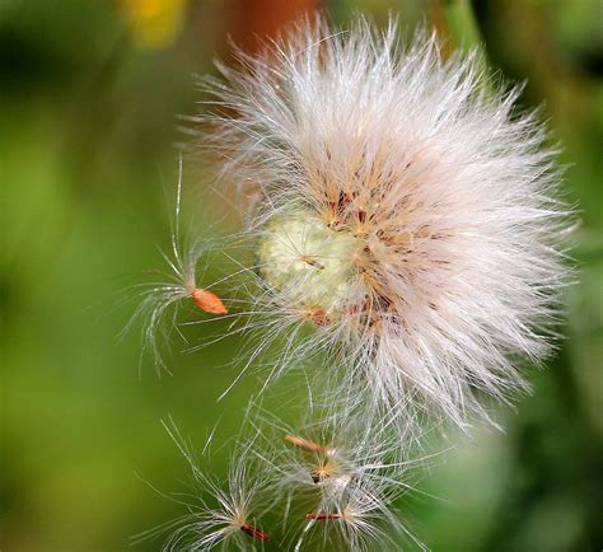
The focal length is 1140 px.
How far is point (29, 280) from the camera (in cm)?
9.3
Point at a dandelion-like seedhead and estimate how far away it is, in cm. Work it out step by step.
Location: (396, 214)
Edges: (289, 34), (506, 397)
Size in pixels = √((506 − 289)² + (397 − 34)²) = 423 px
Actual size ≈ 2.6 cm
Distance from the camera = focal length × actual size ÷ size in pixels = 1140 × 2.6 ÷ 423 = 7.0 cm
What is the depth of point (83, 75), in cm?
9.7
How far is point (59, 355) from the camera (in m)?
0.091
